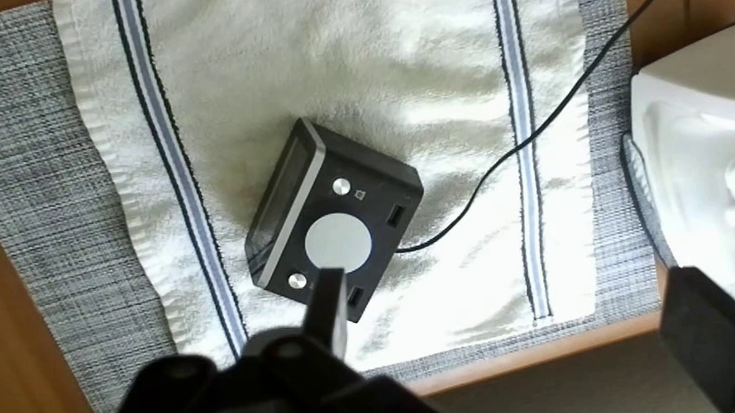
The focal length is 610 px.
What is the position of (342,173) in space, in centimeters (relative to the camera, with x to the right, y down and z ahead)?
(-1.4, -1.8, 34.5)

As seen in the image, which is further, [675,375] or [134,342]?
[675,375]

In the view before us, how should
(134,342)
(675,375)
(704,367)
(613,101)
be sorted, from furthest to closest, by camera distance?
1. (675,375)
2. (134,342)
3. (613,101)
4. (704,367)

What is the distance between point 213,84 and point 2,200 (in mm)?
158

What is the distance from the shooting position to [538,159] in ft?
1.374

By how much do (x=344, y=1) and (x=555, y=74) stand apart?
0.472 ft

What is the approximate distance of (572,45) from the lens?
1.272ft

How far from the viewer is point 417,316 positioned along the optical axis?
17.78 inches

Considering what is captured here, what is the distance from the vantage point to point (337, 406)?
0.300 ft

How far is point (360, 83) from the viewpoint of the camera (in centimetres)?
38.8

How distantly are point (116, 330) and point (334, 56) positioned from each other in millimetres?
250

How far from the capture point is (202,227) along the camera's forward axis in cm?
41.6

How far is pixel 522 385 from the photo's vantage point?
485 mm

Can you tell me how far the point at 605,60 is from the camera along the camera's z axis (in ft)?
1.314

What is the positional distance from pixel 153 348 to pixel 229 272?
0.087 metres

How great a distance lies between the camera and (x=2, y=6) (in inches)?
14.36

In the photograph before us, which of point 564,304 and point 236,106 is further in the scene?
point 564,304

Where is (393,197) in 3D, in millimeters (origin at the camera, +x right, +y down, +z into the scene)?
(16, -5, 352)

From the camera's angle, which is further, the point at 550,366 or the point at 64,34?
the point at 550,366

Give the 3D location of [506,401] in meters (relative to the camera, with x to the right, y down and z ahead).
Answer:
(0.112, 0.157, 0.482)

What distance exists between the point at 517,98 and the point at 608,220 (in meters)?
0.121

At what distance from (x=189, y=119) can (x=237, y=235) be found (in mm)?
85

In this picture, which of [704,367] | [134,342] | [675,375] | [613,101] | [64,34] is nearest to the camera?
[704,367]
